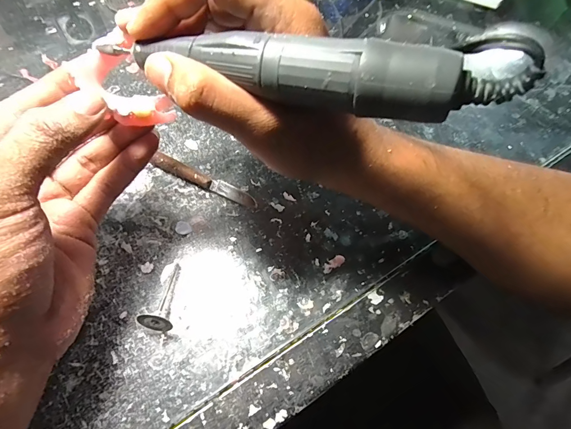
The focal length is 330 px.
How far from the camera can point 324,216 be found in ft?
0.849

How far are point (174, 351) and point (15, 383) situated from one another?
0.262 ft

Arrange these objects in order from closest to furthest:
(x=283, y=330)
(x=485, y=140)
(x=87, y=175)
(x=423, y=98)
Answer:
1. (x=423, y=98)
2. (x=87, y=175)
3. (x=283, y=330)
4. (x=485, y=140)

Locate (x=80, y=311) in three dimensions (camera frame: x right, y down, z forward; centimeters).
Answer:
(-10.3, 4.9, 16.6)

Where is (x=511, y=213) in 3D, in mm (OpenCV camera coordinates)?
(133, 0, 194)

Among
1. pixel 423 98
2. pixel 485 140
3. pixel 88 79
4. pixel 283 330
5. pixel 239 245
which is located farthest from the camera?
pixel 485 140

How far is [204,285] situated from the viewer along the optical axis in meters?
0.226

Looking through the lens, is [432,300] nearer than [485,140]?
Yes

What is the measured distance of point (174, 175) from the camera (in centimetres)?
27.1

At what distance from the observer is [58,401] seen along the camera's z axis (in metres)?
0.187

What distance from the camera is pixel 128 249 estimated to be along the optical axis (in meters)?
0.235

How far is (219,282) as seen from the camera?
0.228 m

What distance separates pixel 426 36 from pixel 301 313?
37.3 cm

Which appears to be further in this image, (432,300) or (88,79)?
(432,300)

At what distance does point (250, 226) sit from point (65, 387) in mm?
148

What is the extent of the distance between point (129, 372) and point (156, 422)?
3.2 centimetres

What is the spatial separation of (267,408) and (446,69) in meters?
0.193

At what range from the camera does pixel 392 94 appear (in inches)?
4.73

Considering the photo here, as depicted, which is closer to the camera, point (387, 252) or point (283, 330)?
point (283, 330)

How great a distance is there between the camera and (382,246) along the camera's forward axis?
0.249 m

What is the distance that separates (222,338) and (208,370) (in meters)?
0.019

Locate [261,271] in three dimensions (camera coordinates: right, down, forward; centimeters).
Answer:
(-1.7, 4.0, 23.3)

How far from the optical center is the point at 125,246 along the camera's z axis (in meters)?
0.236
